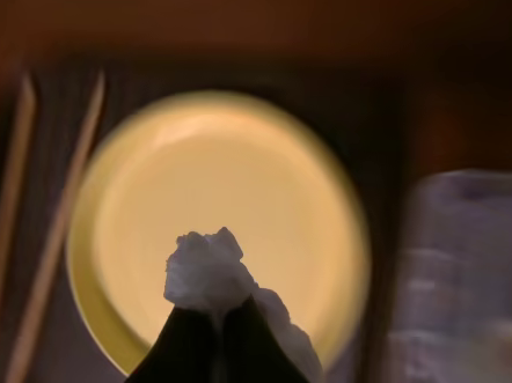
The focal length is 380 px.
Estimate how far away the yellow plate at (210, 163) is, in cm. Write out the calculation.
Real size: about 19.4 cm
Edge pixels: (70, 235), (364, 225)
Apparent size = sqrt((364 - 70)^2 + (235 - 225)^2) = 294 px
Depth = focal length * real size / apparent size = 380 * 19.4 / 294 = 25.1 cm
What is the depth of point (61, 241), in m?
0.287
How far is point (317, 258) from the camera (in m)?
0.222
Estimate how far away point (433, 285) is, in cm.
20.3
